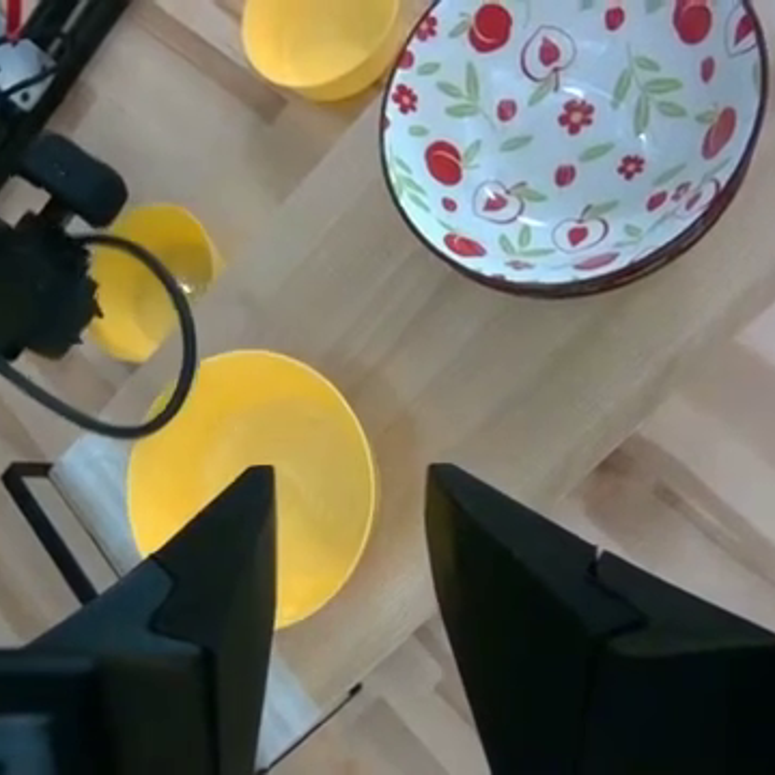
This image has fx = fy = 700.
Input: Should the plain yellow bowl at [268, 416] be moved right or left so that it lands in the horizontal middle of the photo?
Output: Right.
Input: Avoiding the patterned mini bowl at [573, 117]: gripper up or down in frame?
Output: Down.
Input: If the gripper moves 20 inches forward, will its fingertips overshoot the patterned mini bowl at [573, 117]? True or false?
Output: True.
